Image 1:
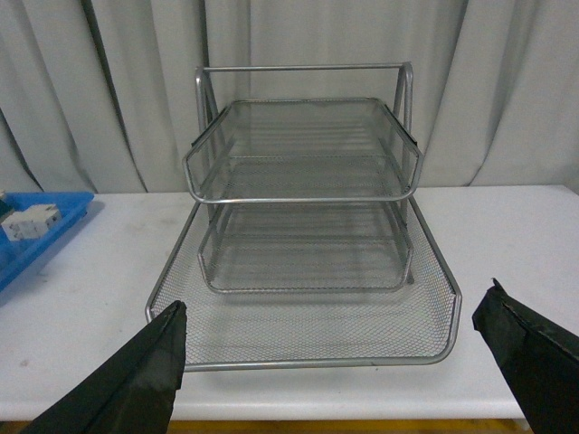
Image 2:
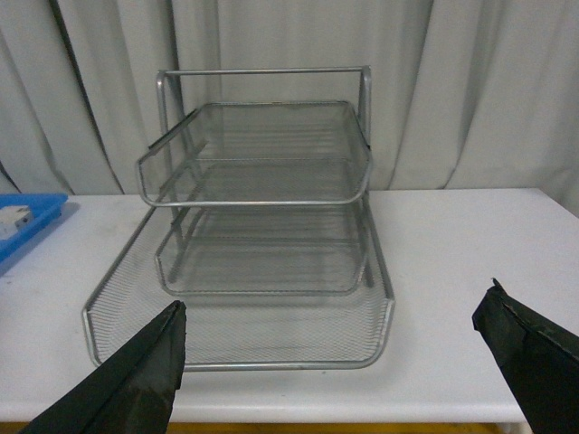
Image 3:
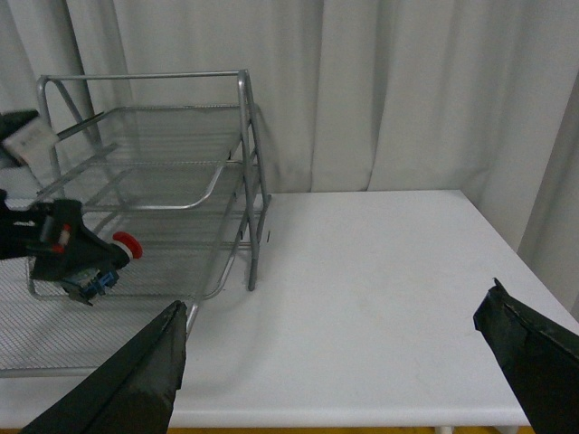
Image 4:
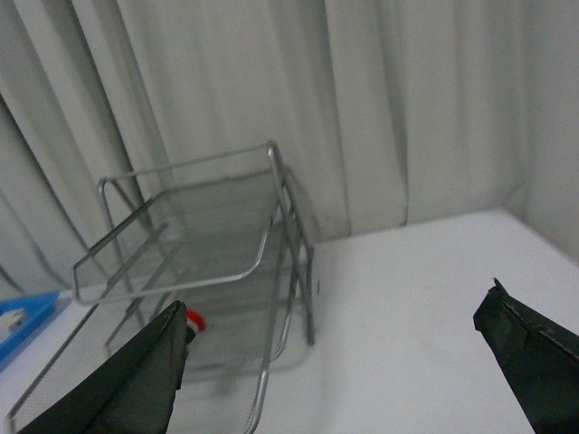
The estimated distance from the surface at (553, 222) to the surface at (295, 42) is 54cm.
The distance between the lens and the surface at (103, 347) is 46cm.
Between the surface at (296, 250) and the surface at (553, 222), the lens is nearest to the surface at (296, 250).
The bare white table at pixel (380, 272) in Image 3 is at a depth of 51cm.
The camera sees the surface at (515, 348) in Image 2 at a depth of 9cm.
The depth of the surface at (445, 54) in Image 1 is 57cm.
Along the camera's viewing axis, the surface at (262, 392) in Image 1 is 36cm out.
